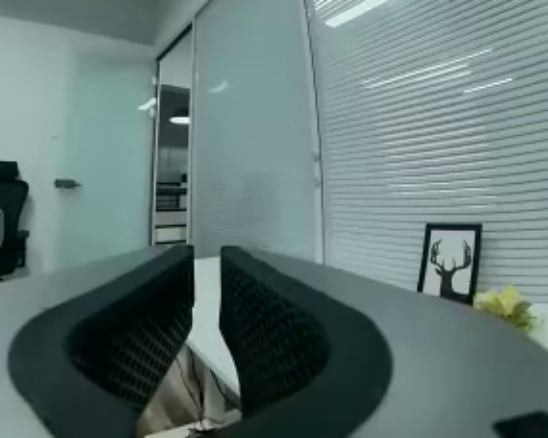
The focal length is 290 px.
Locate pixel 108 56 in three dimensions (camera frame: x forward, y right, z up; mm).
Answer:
(2200, -1601, 1504)

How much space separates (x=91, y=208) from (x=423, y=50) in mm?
2702

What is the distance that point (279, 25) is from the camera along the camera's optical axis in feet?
3.806

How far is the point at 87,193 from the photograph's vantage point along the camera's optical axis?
2.333 m

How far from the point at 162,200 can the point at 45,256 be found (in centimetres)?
122.4

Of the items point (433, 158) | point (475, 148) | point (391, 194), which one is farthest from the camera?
point (391, 194)

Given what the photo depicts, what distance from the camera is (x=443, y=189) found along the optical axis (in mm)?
827

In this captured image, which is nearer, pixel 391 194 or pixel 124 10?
pixel 391 194

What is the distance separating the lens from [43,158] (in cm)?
202.5

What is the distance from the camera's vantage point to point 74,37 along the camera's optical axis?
1.948 meters

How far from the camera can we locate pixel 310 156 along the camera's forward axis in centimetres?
116.1

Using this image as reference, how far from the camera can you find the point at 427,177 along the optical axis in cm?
85.4

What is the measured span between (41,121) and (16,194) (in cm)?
69.3

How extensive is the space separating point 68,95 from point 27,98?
0.380m

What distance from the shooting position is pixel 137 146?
8.393ft

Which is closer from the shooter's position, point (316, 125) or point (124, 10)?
point (316, 125)

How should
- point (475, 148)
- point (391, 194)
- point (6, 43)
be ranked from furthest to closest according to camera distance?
point (6, 43)
point (391, 194)
point (475, 148)

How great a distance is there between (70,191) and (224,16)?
6.626 ft

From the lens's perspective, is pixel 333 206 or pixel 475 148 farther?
pixel 333 206

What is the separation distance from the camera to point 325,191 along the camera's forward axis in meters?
1.139

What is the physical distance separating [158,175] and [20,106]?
1486 mm

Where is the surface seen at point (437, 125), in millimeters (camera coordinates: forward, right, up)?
(800, 486, 236)

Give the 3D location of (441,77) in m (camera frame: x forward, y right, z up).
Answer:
(0.756, 0.510, 0.367)
